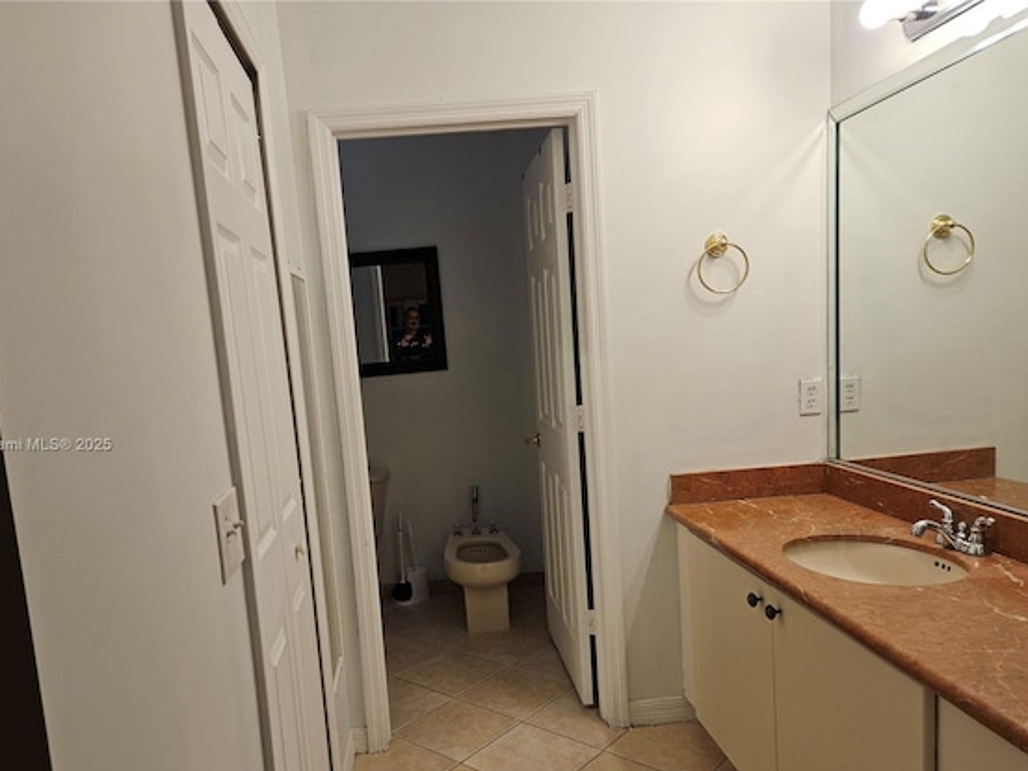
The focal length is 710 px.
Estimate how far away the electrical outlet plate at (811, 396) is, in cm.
241.8
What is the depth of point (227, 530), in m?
1.09
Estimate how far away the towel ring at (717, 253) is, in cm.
232.8
